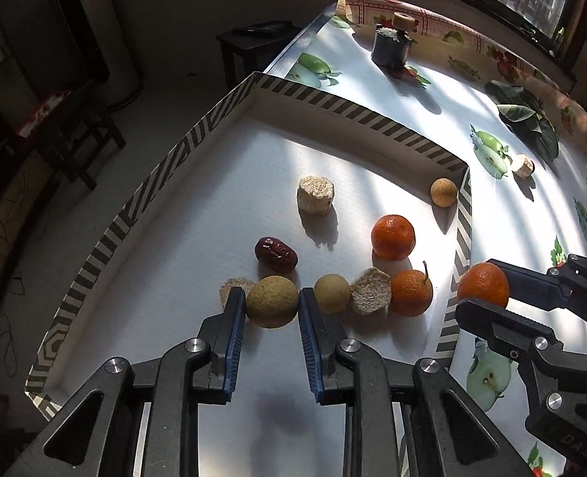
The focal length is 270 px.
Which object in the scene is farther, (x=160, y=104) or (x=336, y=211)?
(x=160, y=104)

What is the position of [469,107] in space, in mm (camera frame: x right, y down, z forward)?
(279, -198, 309)

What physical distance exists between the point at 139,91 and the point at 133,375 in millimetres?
2001

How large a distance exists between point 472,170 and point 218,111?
10.92 inches

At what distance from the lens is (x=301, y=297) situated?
0.115 meters

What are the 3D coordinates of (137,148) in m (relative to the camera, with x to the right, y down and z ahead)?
(-0.832, -0.486, 1.194)

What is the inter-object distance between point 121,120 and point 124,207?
5.513 feet

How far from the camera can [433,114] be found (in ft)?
0.939

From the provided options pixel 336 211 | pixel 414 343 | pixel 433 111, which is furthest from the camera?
pixel 433 111

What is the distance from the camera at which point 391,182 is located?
224 millimetres

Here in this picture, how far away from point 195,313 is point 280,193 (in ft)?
0.357

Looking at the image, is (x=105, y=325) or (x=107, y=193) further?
(x=107, y=193)

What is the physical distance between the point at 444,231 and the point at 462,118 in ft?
0.689

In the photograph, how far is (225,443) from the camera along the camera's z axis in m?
0.126

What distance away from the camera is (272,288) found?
113 mm

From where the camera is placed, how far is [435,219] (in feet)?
0.703

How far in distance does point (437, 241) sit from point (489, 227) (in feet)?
0.269

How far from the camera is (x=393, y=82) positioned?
31.0cm

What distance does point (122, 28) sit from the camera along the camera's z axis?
3.427ft

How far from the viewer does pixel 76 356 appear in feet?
0.417

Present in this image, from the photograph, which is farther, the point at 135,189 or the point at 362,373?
the point at 135,189

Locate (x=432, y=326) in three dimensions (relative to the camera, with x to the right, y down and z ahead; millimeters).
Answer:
(103, 64, 168)

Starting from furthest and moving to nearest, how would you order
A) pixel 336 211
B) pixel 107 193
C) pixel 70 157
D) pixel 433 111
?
pixel 107 193
pixel 70 157
pixel 433 111
pixel 336 211
